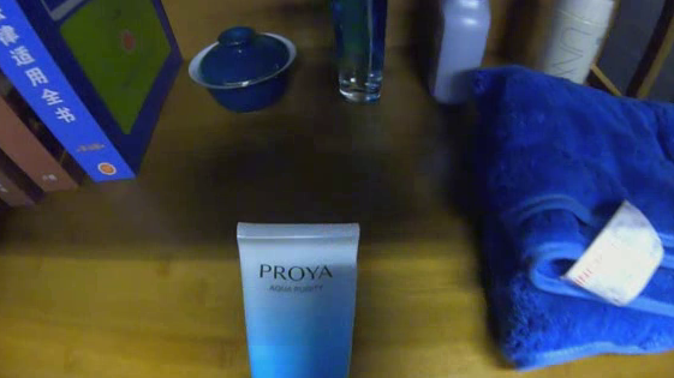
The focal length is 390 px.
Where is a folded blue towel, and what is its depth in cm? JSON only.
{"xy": [601, 210], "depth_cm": 13.4}
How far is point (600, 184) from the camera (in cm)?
13.8
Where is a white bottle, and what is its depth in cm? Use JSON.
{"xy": [460, 30], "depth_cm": 19.9}
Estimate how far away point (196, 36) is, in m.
0.310
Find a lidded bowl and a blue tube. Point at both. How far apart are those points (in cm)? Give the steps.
Lidded bowl: at (243, 67), depth ≈ 23.5 cm
Blue tube: at (298, 353), depth ≈ 11.7 cm
Difference across the image ≈ 17.3 cm
Depth difference = 23.5 − 11.7 = 11.8 cm
Distance = √(difference across the image² + depth difference²) = √(17.3² + 11.8²) = 20.9 cm
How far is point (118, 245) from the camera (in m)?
0.234
